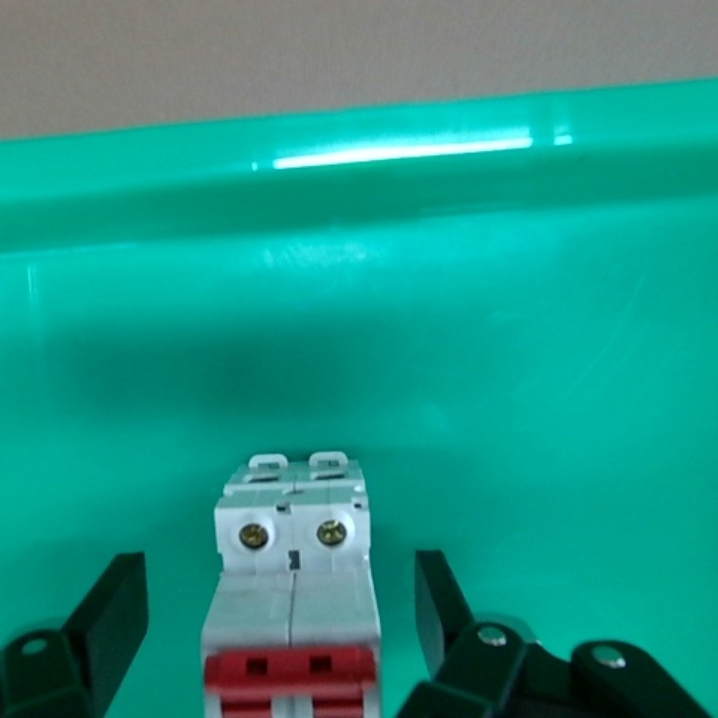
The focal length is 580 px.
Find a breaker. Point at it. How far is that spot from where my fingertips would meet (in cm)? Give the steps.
Where the fingertips would meet: pixel (279, 572), depth ≈ 16.4 cm
Breaker: pixel (289, 597), depth ≈ 12.7 cm
Forward = object depth - fingertip depth = 12.7 - 16.4 = -3.7 cm
Right of the fingertips ≈ 0.5 cm
Down from the fingertips ≈ -0.8 cm
Distance = sqrt(forward^2 + right^2 + down^2) = sqrt((-3.7)^2 + 0.5^2 + (-0.8)^2) = 3.8 cm
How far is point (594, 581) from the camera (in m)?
0.177
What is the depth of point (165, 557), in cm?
17.7
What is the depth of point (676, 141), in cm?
14.0
